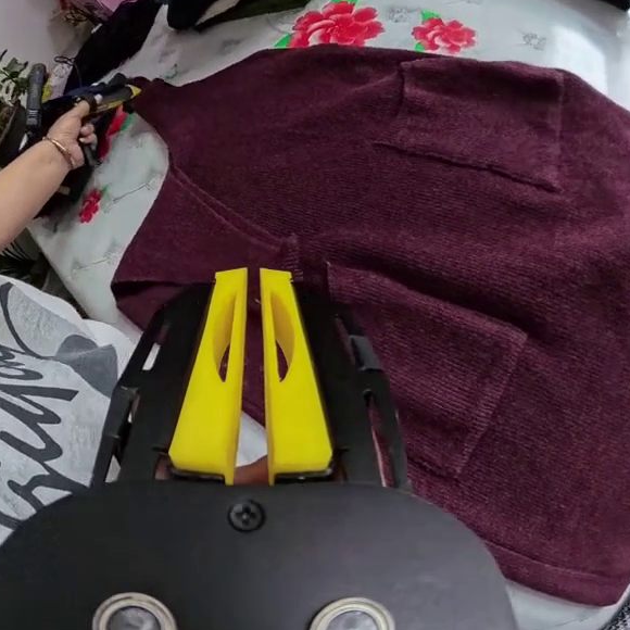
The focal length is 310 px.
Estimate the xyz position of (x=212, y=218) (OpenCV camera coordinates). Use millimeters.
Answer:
(-137, -132, 388)

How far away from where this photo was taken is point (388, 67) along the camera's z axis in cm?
32.9

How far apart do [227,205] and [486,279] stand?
327 mm

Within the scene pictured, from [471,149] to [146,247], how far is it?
454mm

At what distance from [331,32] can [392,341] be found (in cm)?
49.5

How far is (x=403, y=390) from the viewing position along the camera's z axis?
0.300 metres

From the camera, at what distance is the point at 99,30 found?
592mm

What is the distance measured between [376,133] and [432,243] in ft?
0.503

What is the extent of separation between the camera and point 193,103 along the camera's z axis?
0.444 metres

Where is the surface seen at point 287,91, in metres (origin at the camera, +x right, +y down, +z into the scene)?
(-0.023, -0.332, 0.387)

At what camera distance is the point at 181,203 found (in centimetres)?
39.9

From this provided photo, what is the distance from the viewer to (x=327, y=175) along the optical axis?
13.92 inches

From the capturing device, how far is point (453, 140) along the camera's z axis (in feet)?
0.999

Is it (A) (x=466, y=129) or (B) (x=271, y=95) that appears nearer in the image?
(A) (x=466, y=129)

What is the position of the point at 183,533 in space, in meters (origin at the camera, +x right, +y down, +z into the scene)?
(-0.020, 0.039, 0.042)

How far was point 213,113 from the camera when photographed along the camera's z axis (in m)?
0.426

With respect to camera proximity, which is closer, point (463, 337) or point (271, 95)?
point (463, 337)

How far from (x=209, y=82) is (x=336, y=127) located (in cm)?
30.3

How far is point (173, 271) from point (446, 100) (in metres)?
0.429

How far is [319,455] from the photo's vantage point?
0.066m
